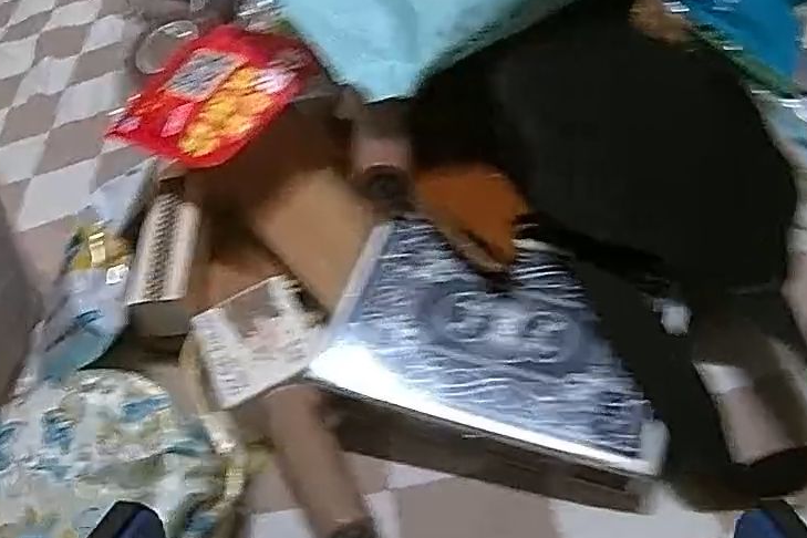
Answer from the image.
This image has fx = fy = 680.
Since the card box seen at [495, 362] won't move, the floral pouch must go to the right in the image to meet it.
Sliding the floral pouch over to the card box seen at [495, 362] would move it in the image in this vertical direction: up.
